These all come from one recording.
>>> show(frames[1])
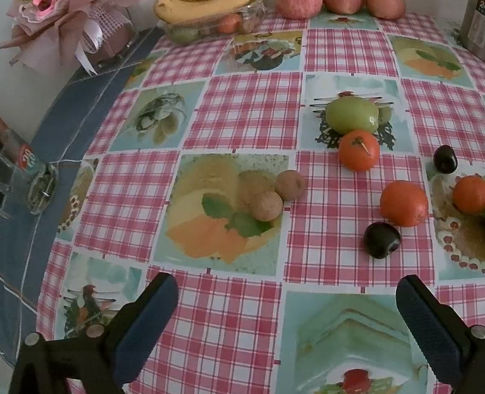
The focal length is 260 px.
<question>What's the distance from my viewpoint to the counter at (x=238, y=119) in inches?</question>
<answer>11.2</answer>
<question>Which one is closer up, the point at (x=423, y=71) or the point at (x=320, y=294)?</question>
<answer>point at (x=320, y=294)</answer>
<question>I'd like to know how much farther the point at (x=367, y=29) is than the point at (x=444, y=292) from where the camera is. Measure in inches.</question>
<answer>6.7</answer>
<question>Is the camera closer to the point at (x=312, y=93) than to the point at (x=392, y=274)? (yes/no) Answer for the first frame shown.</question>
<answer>No.</answer>
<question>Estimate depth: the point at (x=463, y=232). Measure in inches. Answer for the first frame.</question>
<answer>6.6</answer>
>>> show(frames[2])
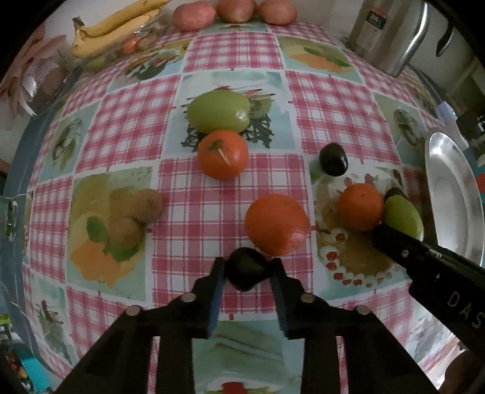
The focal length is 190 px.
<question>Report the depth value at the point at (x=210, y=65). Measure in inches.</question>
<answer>6.8</answer>
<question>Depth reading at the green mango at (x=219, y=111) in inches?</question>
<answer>4.8</answer>
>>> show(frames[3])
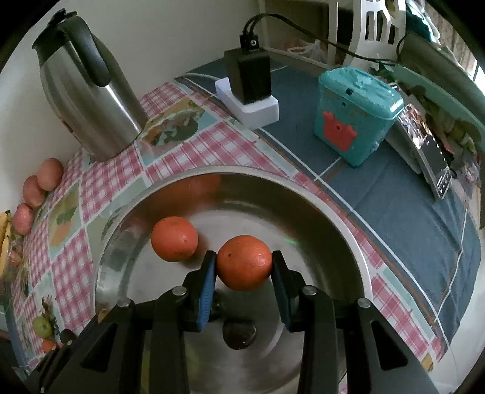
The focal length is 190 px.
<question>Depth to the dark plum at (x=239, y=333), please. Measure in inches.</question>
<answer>4.3</answer>
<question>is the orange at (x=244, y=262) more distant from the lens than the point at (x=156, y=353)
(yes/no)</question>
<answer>Yes.</answer>
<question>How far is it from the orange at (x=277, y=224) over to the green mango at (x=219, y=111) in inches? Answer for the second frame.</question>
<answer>3.6</answer>
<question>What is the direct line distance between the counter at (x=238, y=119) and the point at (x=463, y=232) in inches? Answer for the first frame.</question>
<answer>10.1</answer>
